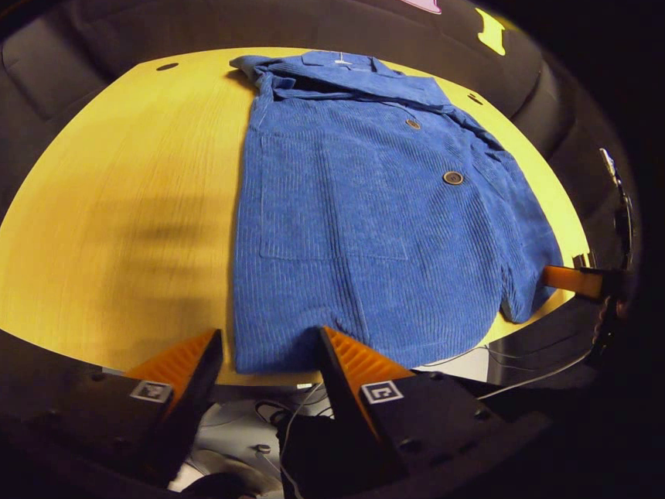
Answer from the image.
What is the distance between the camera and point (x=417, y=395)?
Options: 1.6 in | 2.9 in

2.9 in

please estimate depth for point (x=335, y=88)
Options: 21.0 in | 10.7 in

10.7 in

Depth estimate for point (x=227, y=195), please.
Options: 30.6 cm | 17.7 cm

17.7 cm

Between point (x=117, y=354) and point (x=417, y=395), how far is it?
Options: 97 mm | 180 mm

180 mm

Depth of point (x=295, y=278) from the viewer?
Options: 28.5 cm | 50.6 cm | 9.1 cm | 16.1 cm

16.1 cm

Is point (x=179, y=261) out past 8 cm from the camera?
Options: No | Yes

Yes

